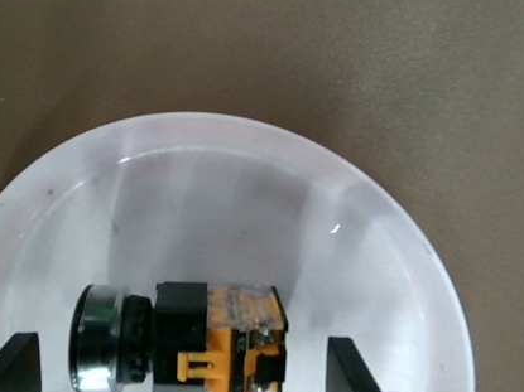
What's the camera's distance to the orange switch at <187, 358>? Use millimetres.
About 149 mm
